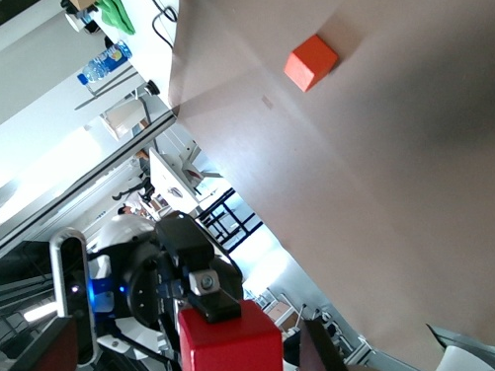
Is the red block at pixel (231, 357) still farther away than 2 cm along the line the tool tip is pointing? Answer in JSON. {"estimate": false}
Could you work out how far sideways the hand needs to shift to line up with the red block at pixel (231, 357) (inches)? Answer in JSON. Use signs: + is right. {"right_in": 0.7}
